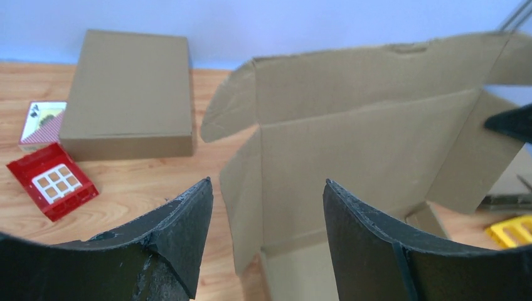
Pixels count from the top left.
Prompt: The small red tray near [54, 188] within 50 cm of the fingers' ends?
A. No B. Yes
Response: B. Yes

